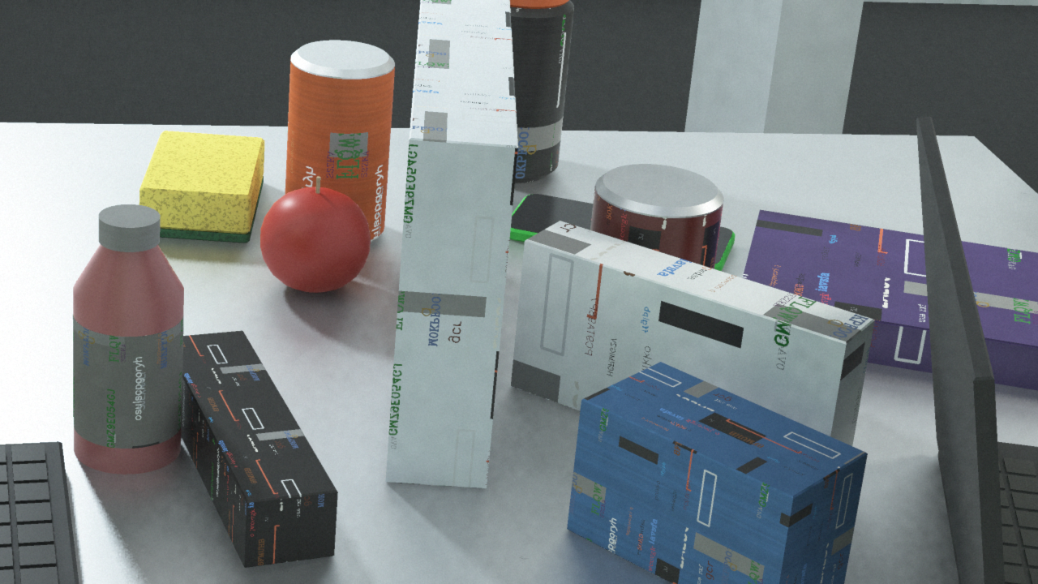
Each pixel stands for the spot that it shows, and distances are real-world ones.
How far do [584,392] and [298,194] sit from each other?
229mm

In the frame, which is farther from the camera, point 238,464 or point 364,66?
point 364,66

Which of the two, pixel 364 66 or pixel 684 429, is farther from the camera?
pixel 364 66

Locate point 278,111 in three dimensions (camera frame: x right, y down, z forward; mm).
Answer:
(-468, -351, 3958)

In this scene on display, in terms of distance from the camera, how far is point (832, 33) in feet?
8.375

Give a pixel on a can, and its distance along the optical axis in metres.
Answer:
(341,123), 1.275 metres

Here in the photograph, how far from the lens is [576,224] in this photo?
4.485 feet

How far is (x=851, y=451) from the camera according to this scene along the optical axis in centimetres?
96.6

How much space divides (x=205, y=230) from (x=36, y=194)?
0.430 ft

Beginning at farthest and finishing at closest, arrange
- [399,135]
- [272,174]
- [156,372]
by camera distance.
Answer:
[399,135] > [272,174] > [156,372]

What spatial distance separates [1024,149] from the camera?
4.137 m

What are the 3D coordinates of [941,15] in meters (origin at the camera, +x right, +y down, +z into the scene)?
(1.034, -0.677, 4.987)

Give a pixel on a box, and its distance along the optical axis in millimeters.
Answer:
(254,454), 990 millimeters

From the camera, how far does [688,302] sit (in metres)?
1.078

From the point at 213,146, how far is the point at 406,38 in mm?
3113

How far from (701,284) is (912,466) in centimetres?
15.7

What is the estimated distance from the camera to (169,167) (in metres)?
1.329

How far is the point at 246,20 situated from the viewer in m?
4.465

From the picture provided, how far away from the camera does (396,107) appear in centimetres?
403.8
